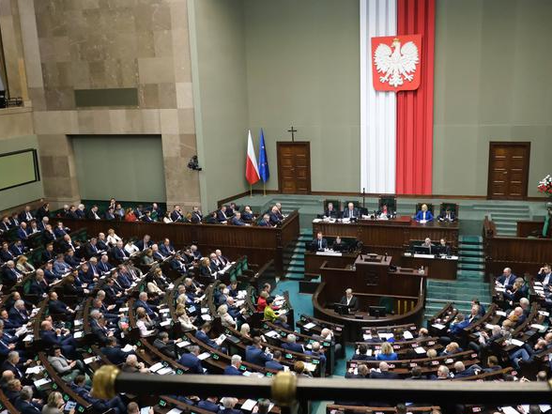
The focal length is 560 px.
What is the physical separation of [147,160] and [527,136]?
13.7 m

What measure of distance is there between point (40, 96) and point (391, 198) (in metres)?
13.5

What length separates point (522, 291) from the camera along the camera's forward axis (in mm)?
12597

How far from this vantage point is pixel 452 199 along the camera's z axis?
20344 mm

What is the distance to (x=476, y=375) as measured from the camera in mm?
8317

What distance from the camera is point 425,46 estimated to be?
1964 cm

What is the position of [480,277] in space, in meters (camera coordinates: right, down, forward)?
(5.53, 1.91, 15.06)

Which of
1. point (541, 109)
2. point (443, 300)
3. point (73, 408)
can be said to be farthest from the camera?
point (541, 109)

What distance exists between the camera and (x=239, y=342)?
1032 centimetres

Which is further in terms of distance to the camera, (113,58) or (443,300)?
(113,58)

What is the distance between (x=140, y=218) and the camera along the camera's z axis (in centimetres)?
1867

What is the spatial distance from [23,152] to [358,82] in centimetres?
1265

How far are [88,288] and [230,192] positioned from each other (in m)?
8.42

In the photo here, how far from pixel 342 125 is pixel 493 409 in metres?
14.7

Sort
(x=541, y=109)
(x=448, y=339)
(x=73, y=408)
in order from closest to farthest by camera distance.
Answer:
(x=73, y=408) < (x=448, y=339) < (x=541, y=109)

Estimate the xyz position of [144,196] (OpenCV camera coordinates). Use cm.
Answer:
(-504, -39, 2159)

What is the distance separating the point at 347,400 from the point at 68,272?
47.0ft

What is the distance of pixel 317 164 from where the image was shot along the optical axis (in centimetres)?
2176

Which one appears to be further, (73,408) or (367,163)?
(367,163)

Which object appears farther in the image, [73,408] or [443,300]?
[443,300]

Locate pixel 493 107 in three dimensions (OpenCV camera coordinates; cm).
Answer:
(764, -350, 1953)

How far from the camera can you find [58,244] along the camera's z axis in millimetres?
16872

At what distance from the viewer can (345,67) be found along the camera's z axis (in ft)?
67.9
